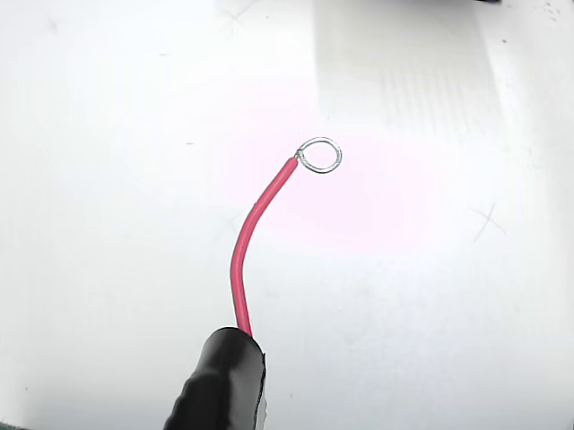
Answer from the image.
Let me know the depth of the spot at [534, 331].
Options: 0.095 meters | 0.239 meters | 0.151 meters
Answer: 0.239 meters
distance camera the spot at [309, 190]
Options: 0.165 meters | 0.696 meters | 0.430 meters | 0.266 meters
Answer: 0.266 meters
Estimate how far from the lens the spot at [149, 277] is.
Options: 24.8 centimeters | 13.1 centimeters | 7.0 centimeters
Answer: 24.8 centimeters
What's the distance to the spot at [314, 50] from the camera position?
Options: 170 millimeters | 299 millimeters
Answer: 299 millimeters
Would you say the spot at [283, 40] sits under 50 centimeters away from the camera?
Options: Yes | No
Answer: Yes
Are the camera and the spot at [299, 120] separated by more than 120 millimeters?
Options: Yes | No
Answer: Yes
